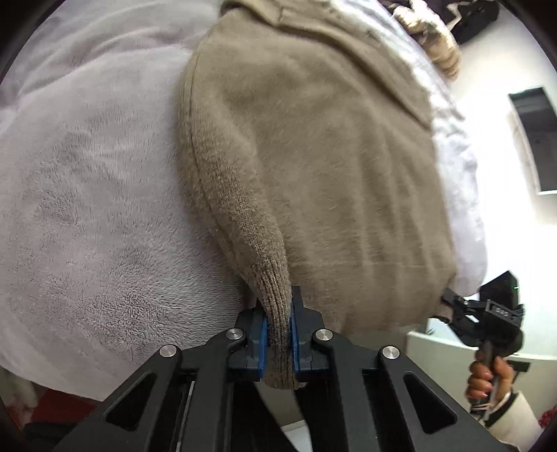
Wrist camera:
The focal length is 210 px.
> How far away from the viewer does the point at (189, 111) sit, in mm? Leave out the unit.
98
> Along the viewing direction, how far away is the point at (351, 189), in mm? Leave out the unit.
169
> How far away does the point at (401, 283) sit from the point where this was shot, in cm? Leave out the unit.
19.4
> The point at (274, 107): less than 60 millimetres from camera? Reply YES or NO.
NO
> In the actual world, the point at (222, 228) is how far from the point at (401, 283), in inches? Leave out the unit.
7.5
